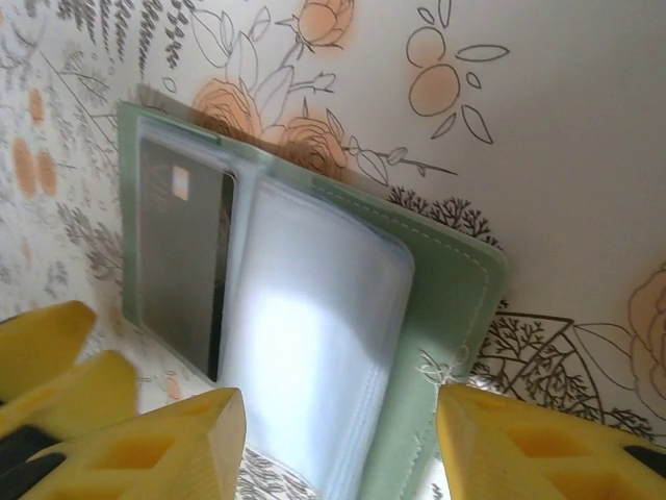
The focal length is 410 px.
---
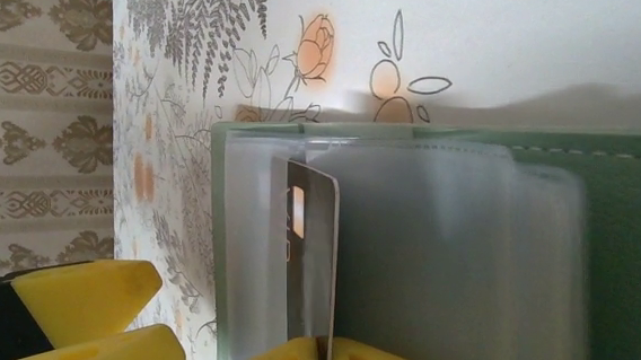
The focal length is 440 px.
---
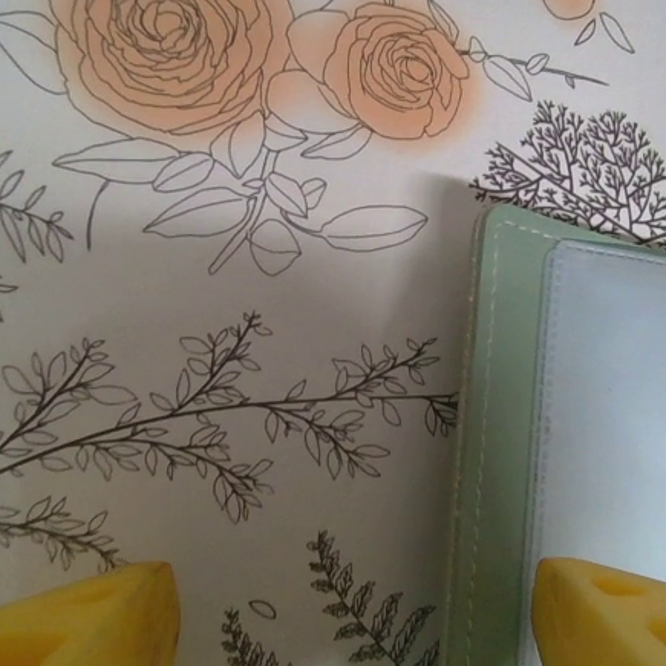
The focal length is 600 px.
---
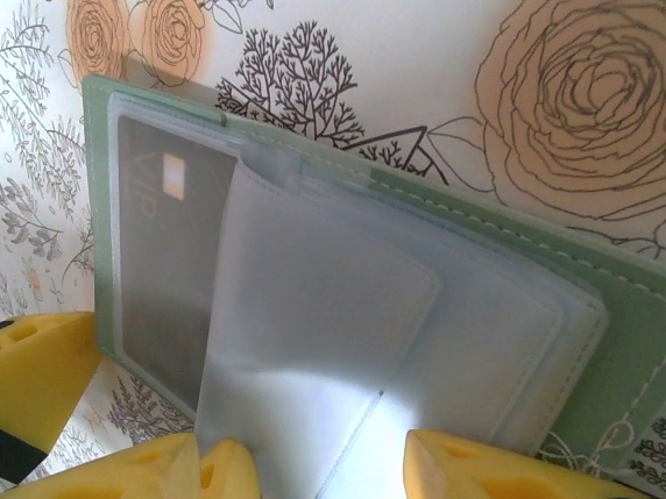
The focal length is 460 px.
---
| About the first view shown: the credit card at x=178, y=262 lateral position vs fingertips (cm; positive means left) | +6.5 |
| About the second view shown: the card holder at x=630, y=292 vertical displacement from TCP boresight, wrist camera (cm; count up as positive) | +3.6 |
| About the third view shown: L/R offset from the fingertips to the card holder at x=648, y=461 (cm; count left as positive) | -5.6 |
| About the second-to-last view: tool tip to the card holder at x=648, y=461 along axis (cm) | 2.5 |
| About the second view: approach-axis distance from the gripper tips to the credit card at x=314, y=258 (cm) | 2.0 |
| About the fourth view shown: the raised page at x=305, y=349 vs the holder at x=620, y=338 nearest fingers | raised page |
